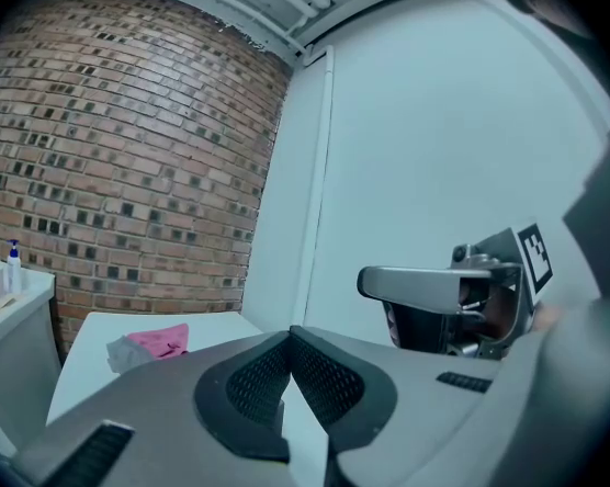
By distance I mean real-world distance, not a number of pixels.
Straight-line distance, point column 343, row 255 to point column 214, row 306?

The distance is about 24.6in.

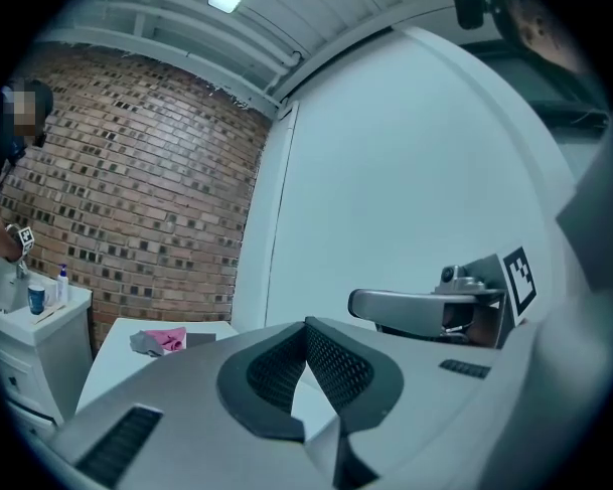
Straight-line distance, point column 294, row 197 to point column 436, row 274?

The distance is about 23.9in.

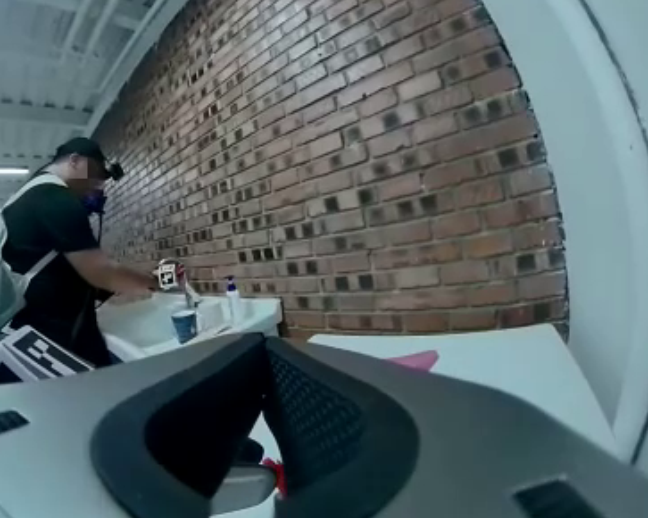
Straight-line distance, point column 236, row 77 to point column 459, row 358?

The distance is about 45.4in.

